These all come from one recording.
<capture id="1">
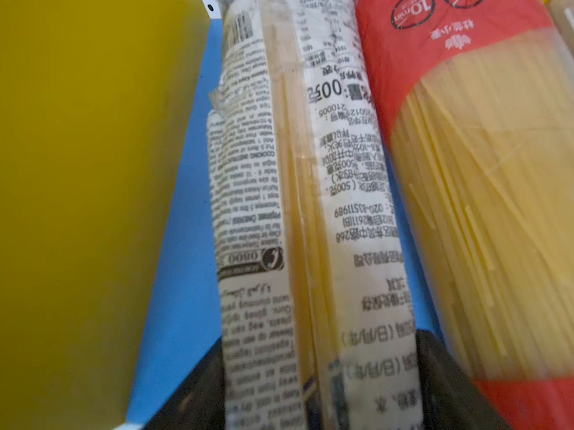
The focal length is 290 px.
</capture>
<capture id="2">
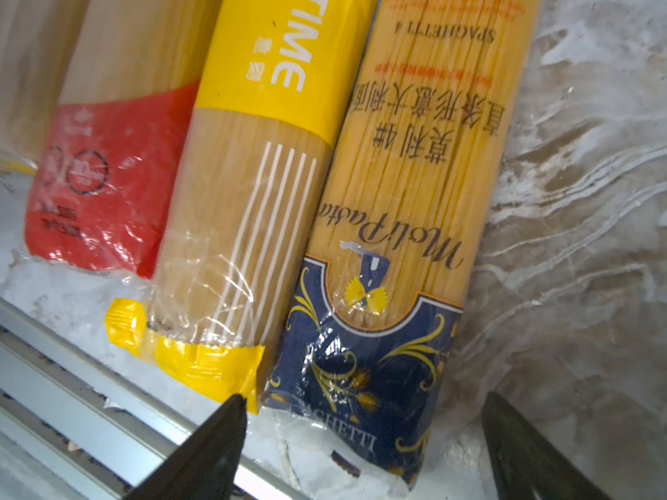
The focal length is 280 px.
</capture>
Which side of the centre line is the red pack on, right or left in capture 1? Right
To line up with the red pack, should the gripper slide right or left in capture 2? Left
